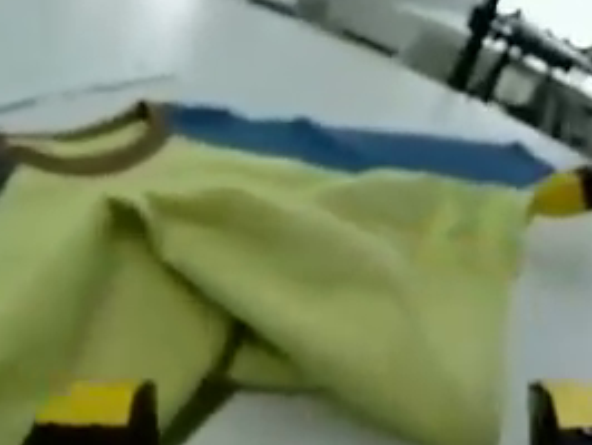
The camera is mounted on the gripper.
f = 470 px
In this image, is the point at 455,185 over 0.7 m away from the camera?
No
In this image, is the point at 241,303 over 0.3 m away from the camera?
No
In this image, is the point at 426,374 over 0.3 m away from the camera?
No
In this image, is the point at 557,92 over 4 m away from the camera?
No
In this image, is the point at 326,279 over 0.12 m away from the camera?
Yes
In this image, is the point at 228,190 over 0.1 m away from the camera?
Yes
